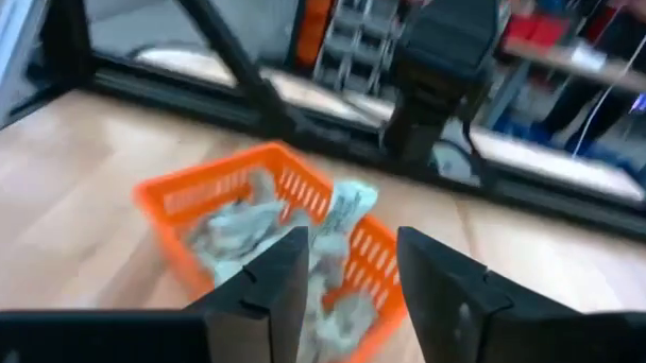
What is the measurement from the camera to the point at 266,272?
0.07m

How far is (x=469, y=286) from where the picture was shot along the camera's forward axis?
67 mm

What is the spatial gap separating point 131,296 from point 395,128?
0.880ft

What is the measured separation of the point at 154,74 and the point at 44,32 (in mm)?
95

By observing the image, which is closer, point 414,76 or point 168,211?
point 168,211

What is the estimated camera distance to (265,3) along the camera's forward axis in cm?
219.6

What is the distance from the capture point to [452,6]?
0.27m

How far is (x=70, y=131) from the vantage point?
29.4 cm

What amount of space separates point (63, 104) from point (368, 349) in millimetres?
347

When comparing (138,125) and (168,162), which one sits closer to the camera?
(168,162)

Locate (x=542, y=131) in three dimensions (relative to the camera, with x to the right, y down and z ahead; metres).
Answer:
(1.676, -0.386, 2.636)

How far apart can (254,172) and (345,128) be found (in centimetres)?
16.1

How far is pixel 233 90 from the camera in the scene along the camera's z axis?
1.232 ft

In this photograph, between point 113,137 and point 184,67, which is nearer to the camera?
point 113,137

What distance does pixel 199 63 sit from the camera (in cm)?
43.4

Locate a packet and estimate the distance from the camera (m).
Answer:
[342,213], 0.221 m

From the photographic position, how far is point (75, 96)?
33.5cm

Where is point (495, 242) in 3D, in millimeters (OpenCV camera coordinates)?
(160, 57, 320)
